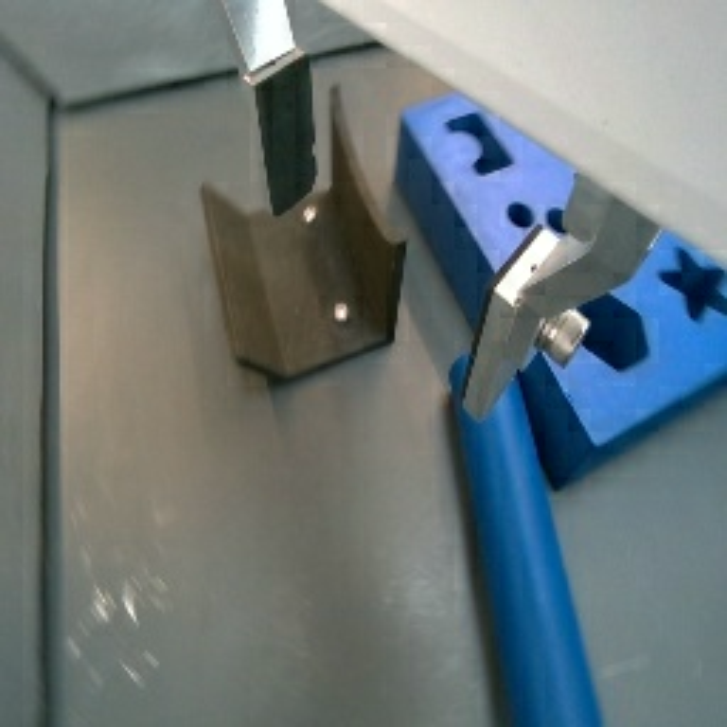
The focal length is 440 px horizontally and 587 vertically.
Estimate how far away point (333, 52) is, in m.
0.451
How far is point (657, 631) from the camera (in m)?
0.237
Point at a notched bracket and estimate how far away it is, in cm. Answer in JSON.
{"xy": [308, 288], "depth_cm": 31.9}
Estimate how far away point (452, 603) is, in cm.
24.0
